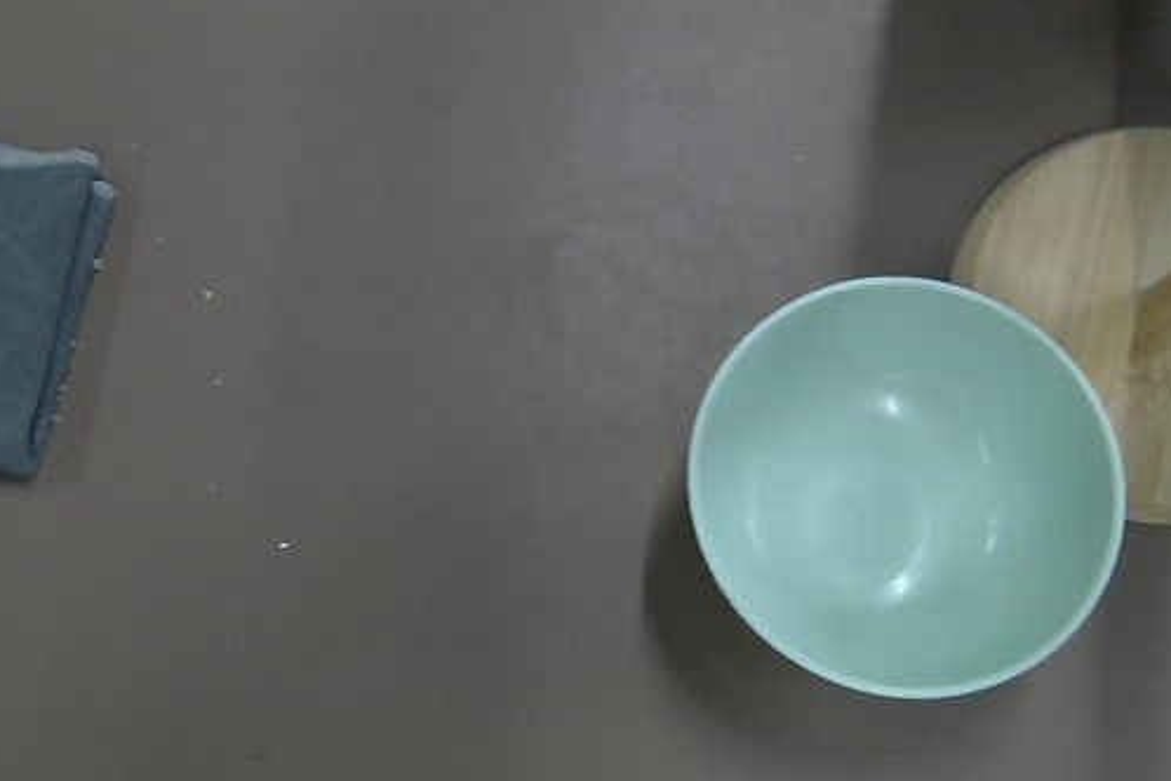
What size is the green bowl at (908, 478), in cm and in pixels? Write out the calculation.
Physical span ≈ 13.5 cm
Edges: (709, 388), (1104, 586)
Apparent span = √((1104 − 709)² + (586 − 388)²) = 442 px
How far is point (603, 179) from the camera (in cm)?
42.1
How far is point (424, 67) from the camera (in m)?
0.431
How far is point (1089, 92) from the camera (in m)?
0.424
